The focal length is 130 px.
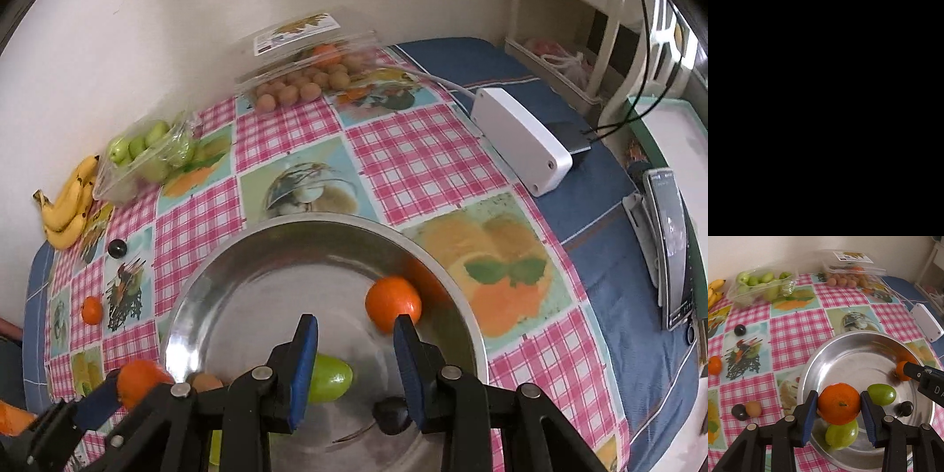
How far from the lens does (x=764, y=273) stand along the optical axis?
0.303 m

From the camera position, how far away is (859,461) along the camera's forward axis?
0.133 meters

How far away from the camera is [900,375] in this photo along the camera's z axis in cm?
20.4

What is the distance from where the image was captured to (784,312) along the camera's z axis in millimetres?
275

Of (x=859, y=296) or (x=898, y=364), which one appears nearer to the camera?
(x=898, y=364)

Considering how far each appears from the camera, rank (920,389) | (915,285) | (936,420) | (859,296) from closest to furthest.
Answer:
(920,389)
(936,420)
(859,296)
(915,285)

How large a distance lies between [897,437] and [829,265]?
1.146ft

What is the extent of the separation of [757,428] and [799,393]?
4.06 inches

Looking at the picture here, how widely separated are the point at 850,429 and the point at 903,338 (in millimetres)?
238

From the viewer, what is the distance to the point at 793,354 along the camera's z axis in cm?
23.0

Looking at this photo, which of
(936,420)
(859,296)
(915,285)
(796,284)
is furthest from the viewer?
(915,285)

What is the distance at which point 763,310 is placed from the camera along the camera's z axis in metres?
0.275

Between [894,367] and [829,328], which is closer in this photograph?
[894,367]

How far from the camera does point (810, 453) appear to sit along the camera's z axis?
5.94 inches

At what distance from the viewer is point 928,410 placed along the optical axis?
0.163 meters

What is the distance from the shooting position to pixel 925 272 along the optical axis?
0.394m

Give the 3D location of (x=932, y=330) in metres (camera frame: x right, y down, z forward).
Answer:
(0.285, -0.069, 0.264)

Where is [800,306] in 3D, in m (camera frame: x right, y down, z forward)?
(-0.062, -0.110, 0.285)

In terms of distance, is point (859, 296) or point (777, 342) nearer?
point (777, 342)

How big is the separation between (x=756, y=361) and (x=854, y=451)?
22.4 centimetres

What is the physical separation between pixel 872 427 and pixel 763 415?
0.176 metres

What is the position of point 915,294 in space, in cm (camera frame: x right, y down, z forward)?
(35.9, -25.3, 40.3)

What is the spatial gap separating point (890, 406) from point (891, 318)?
0.218m
